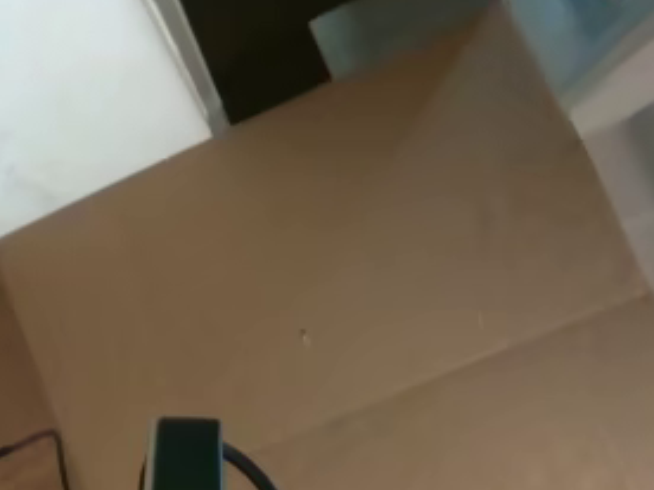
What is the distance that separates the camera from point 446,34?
1.054 m

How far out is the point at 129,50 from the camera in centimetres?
67.9

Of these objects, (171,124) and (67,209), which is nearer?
(171,124)

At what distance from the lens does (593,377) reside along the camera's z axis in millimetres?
996

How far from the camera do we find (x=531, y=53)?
1.045 m

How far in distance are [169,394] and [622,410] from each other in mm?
552

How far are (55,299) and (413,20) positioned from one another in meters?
0.605

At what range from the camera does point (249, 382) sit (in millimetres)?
1000

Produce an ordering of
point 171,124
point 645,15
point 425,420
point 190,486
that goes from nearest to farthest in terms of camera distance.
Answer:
point 190,486 → point 171,124 → point 425,420 → point 645,15

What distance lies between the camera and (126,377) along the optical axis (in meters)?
1.002

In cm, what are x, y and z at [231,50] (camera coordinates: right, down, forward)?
(-12.8, -25.2, 100.7)

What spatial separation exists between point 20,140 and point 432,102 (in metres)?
0.533

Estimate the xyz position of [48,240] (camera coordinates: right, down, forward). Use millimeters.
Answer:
(-388, -8, 1026)

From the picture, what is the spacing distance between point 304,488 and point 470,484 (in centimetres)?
20.2

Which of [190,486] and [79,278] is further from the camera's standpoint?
[79,278]

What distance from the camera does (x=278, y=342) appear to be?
3.302 ft

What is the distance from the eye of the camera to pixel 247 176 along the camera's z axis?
3.392ft

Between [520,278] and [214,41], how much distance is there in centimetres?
47.6

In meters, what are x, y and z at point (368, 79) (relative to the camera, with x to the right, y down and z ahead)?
(0.048, -0.216, 1.049)

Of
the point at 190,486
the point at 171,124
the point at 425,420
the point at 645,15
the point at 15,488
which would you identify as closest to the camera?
the point at 190,486

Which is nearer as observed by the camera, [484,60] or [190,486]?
[190,486]

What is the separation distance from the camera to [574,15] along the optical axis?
3435mm

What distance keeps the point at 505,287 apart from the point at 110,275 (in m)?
0.509
